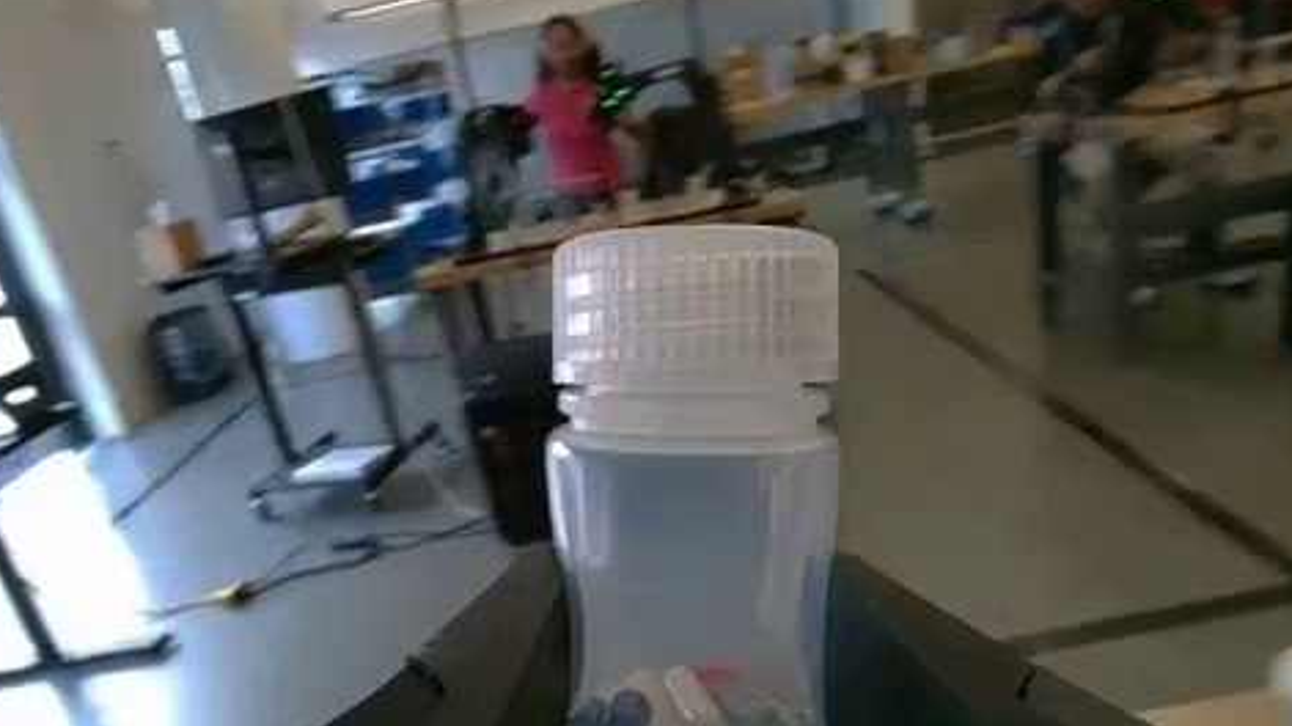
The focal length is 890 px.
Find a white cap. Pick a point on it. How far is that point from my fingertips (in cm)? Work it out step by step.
Where the fingertips would meet: pixel (706, 597), depth ≈ 11.0 cm
White cap: pixel (694, 306), depth ≈ 9.1 cm
Forward = object depth - fingertip depth = 9.1 - 11.0 = -1.9 cm
Right of the fingertips ≈ -0.3 cm
Down from the fingertips ≈ -3.3 cm
Distance = sqrt(forward^2 + right^2 + down^2) = sqrt((-1.9)^2 + (-0.3)^2 + (-3.3)^2) = 3.8 cm
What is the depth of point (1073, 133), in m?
3.107
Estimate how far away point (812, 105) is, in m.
5.132
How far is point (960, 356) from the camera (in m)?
3.473
